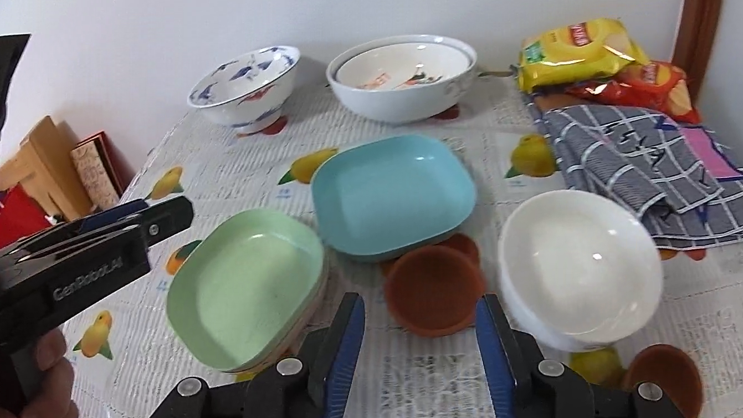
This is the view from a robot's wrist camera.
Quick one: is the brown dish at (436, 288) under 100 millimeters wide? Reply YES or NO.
YES
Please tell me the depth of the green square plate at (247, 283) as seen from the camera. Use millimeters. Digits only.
268
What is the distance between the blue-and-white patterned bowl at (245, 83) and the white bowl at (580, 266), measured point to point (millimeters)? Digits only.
544
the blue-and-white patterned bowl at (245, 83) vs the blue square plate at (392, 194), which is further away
blue-and-white patterned bowl
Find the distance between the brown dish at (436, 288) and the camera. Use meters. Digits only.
0.248
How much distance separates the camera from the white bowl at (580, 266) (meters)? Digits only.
0.245
